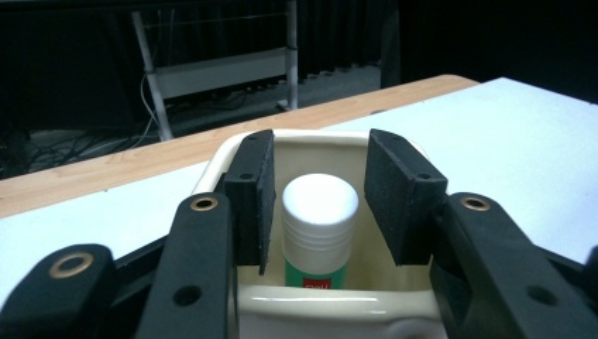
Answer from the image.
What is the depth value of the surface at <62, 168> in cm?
I'd estimate 33.3 centimeters.
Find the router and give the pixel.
I'd need a view that shows the router, and this one doesn't.
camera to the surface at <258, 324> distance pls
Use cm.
Estimated at 7.1 centimeters.
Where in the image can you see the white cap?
<320, 205>
